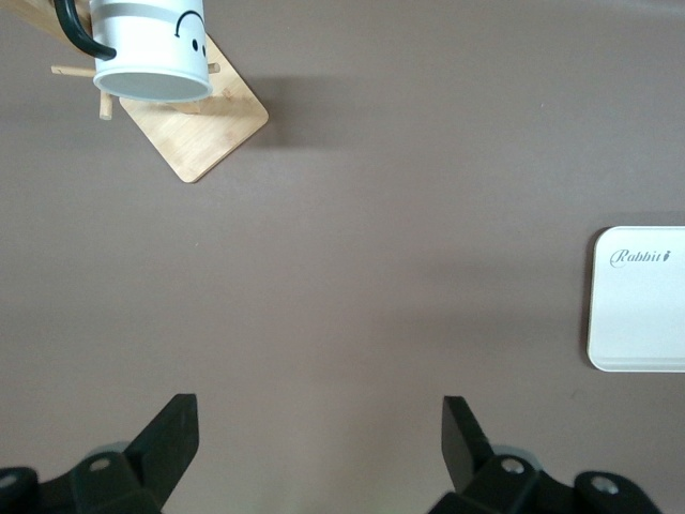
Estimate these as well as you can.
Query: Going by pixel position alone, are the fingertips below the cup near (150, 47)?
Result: Yep.
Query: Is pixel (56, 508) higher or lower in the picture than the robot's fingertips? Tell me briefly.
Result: In the picture, pixel (56, 508) appears lower than the robot's fingertips.
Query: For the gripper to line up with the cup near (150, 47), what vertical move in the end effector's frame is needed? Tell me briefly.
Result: Shift 21.2 cm up to line up.
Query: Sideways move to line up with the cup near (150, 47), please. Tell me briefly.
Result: 13.9 cm to the left, approximately.
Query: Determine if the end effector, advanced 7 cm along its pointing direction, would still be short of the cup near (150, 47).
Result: Yep.
